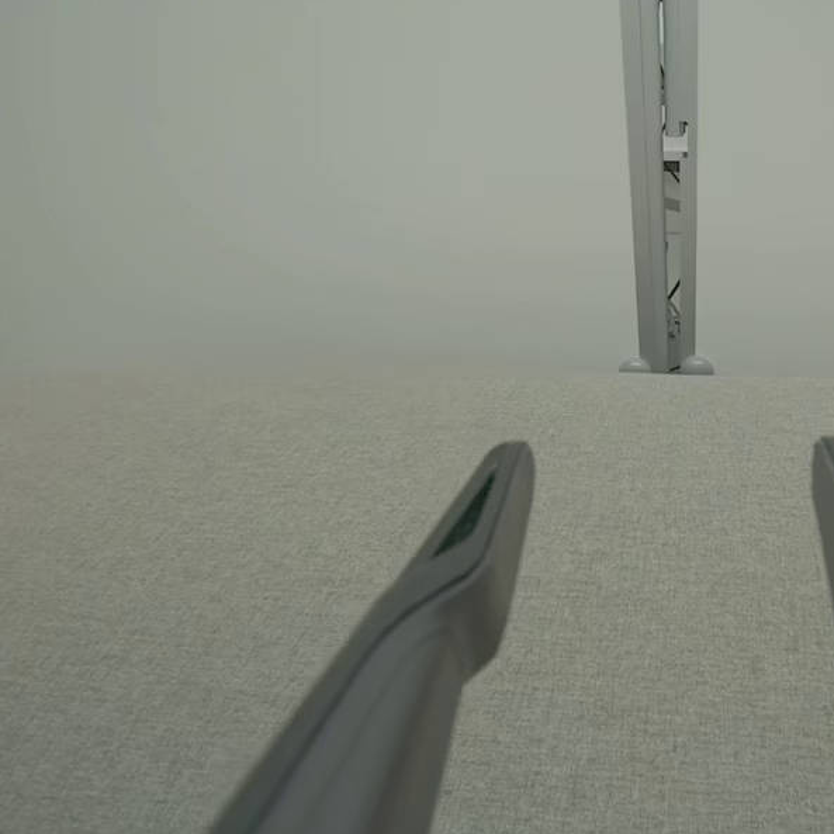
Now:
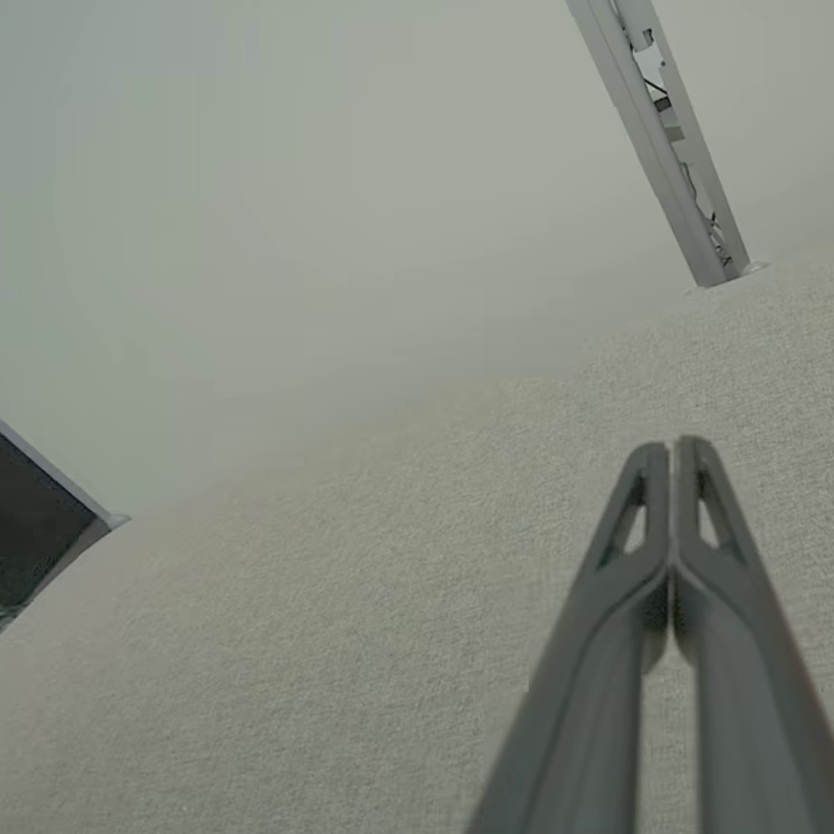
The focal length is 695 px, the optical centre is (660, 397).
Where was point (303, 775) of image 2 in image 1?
[122, 736]
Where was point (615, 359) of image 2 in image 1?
[559, 412]
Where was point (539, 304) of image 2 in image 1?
[482, 317]
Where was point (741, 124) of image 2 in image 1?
[732, 235]
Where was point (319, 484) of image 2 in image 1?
[212, 424]
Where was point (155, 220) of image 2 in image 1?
[124, 83]
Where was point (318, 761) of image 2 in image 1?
[144, 726]
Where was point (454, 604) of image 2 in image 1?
[338, 605]
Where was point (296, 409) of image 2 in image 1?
[187, 322]
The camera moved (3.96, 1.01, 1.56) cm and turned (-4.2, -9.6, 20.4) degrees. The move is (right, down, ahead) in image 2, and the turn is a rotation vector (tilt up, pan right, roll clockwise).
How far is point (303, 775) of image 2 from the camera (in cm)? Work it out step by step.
Match in image 1: (122, 736)
Lens distortion: too large to triangulate
Depth ≈ 27.3 cm
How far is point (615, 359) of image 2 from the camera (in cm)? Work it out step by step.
Match in image 1: (559, 412)
Lens distortion: small
With the camera's turn undone = (559, 412) rotated by (4.2, 9.6, -20.4) degrees = (676, 376)
Shift in x = 676 - 615 = 61 px
Pixels from centre = 676 - 660 = 16 px
Depth = (focal length × move right - pixels from centre × move ahead) / shift = (695 × 3.96 - 16 × 1.56) / 61 = (2752.2 - 24.96) / 61 = 2727.24 / 61 = 44.7 cm
